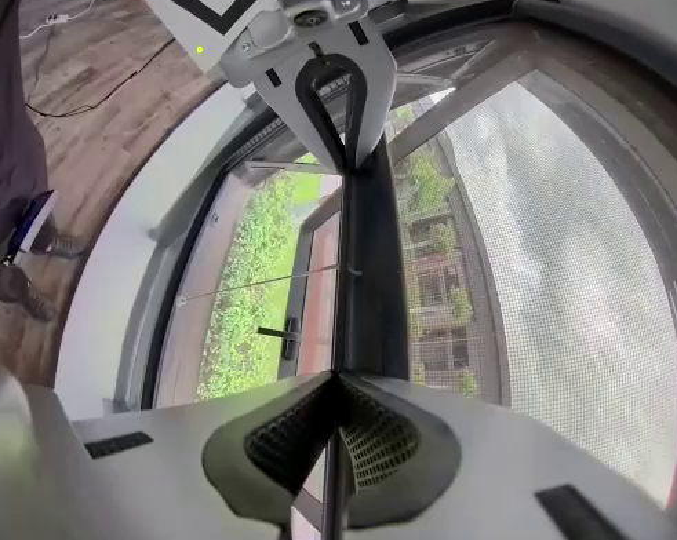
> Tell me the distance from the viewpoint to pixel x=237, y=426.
5.0 cm.
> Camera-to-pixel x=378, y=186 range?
14.7 cm.
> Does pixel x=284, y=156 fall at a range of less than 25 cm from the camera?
No.
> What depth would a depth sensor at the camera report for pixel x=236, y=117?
155.8 cm.
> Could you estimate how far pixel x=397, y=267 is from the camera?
12.2 cm.
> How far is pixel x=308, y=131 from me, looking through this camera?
14.2 cm.
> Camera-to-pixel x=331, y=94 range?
34.9 cm.
